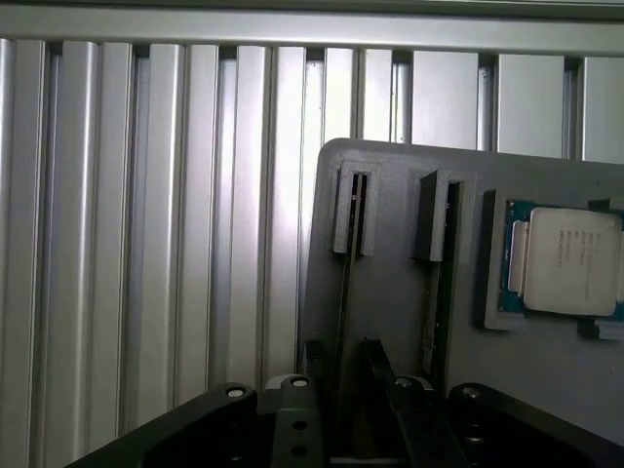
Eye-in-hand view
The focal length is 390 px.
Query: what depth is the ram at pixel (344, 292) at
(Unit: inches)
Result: approx. 6.3in
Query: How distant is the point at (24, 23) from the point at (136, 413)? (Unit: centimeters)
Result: approx. 18.8cm
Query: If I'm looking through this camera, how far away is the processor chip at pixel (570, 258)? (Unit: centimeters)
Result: approx. 15.2cm
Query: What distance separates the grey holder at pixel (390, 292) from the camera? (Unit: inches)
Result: approx. 6.5in
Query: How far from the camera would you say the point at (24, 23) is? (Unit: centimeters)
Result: approx. 17.7cm
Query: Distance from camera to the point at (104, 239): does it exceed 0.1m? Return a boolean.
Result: true
